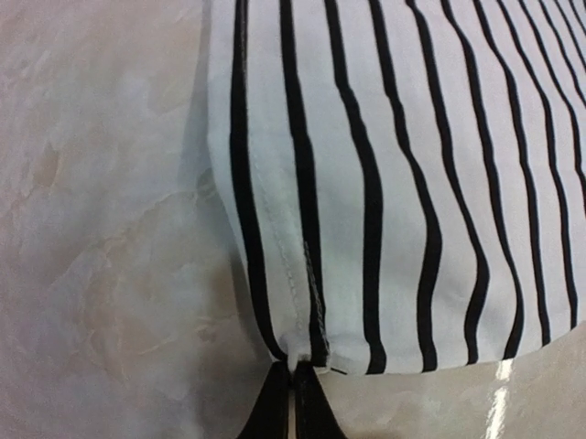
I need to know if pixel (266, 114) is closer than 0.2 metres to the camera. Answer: Yes.
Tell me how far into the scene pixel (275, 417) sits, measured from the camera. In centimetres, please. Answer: About 6.2 centimetres.
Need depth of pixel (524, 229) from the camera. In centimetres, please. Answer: About 9.9 centimetres.
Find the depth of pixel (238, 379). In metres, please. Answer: About 0.096 metres.
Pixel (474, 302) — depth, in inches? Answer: About 3.8 inches.
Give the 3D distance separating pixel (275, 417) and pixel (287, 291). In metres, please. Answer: About 0.043 metres.
